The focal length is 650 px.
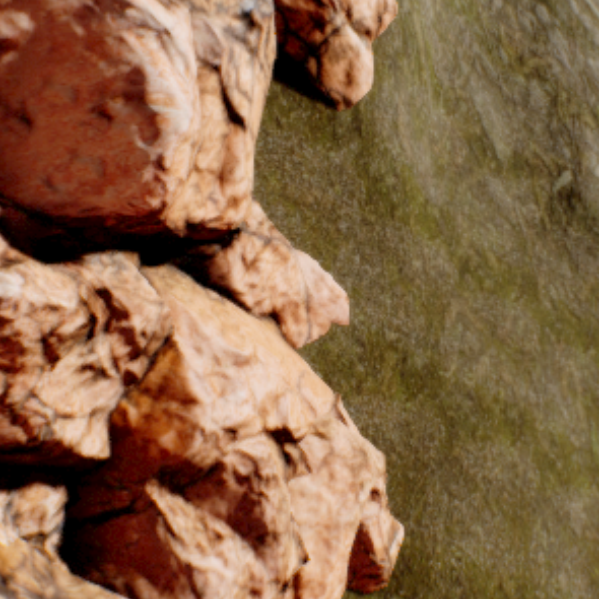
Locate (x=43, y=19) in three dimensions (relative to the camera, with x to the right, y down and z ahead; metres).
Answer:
(-2.59, -2.92, 7.02)

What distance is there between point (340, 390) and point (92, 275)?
5.55 m

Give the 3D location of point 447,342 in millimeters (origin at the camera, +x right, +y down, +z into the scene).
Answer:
(3195, 887, 13527)

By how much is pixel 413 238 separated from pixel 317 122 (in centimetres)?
321

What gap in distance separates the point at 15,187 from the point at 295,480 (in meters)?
5.92

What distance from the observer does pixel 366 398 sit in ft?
39.6

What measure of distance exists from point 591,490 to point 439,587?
5704mm

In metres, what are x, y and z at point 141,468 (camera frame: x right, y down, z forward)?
(-1.88, 2.06, 8.63)

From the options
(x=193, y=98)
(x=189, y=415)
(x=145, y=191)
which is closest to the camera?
(x=145, y=191)

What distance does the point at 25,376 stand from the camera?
7.04 metres

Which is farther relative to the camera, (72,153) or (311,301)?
(311,301)

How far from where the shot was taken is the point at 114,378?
27.0 ft

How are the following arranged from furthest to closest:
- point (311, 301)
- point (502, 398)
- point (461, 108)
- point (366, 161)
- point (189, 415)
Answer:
1. point (461, 108)
2. point (502, 398)
3. point (366, 161)
4. point (311, 301)
5. point (189, 415)

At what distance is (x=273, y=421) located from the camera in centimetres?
989

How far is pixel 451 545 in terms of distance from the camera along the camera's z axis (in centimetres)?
1221

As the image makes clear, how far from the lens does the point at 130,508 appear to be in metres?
8.55

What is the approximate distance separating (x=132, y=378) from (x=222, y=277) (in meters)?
2.13

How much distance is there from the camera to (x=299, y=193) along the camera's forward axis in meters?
11.9

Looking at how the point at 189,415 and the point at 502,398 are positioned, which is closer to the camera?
the point at 189,415

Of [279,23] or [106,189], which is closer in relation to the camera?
[106,189]

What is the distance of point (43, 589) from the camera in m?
7.61

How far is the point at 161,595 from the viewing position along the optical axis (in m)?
8.61

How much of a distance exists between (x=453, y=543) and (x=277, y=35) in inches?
394
